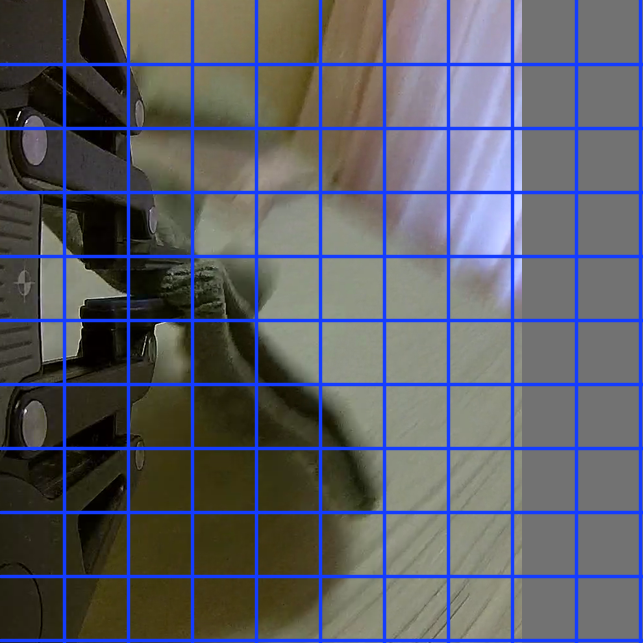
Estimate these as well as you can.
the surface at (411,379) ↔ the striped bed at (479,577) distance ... 31.8 cm
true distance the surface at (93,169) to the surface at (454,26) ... 168.7 cm
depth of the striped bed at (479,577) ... 38.9 cm
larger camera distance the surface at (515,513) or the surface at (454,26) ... the surface at (454,26)
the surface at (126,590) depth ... 32.2 cm
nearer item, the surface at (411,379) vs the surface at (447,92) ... the surface at (411,379)
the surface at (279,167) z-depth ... 113.7 cm
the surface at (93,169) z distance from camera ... 7.1 cm
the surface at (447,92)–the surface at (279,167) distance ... 74.0 cm
